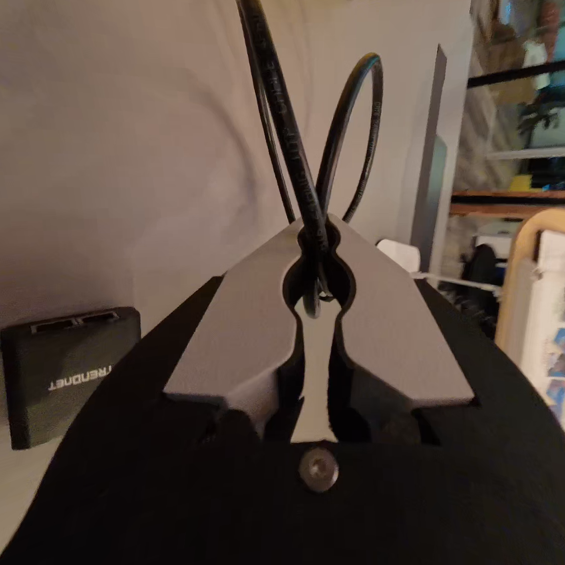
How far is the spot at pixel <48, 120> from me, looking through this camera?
That's 15.6cm.
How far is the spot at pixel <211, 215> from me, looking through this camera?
That's 22.7cm.
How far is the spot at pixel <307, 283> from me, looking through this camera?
That's 12.5cm.
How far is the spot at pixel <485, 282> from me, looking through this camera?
That's 176.0cm.
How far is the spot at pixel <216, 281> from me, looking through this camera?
That's 9.6cm.
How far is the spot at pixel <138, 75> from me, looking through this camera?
That's 17.7cm.
